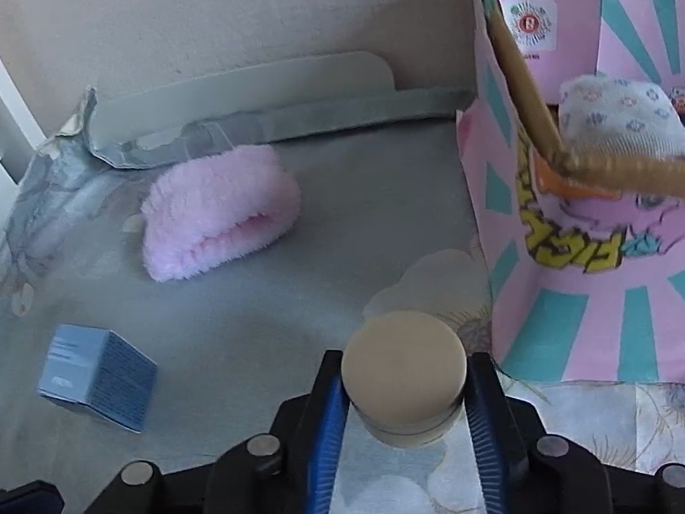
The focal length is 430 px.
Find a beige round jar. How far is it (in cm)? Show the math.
Location: (404, 378)
Edges: (342, 378), (465, 378)
Apparent size = 465 − 342 = 123 px
Physical size ≈ 3.1 cm
Depth = focal length × physical size ÷ apparent size = 430 × 3.1 ÷ 123 = 10.8 cm
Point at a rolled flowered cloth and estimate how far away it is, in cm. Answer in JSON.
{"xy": [626, 118], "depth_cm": 15.9}
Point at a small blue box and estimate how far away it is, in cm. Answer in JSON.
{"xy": [99, 374], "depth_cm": 13.0}
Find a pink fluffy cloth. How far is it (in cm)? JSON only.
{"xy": [217, 211], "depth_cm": 18.4}
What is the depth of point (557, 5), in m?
0.175
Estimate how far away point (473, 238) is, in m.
0.186
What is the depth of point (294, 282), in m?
0.184
